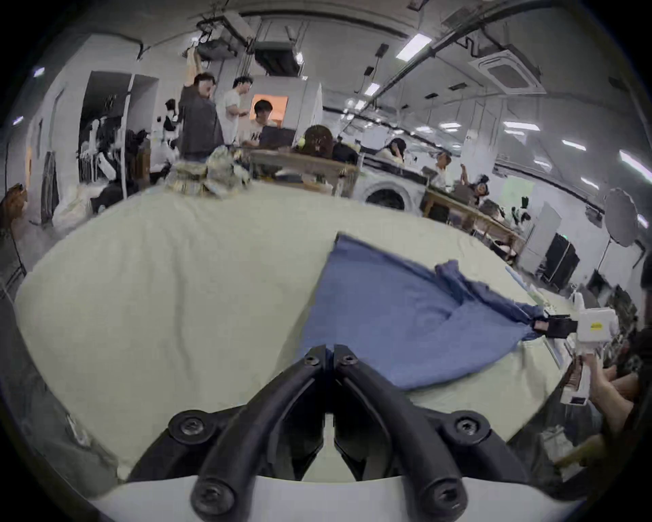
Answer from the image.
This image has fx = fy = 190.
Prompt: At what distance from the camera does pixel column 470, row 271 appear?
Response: Depth: 19.6 inches.

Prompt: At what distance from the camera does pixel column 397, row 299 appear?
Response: Depth: 10.8 inches.

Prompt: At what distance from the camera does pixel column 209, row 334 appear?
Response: Depth: 6.7 inches.

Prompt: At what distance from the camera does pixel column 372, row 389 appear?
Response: Depth: 2.8 inches.

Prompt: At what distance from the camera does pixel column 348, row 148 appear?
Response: Depth: 50.5 inches.

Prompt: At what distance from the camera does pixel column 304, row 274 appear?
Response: Depth: 11.1 inches.

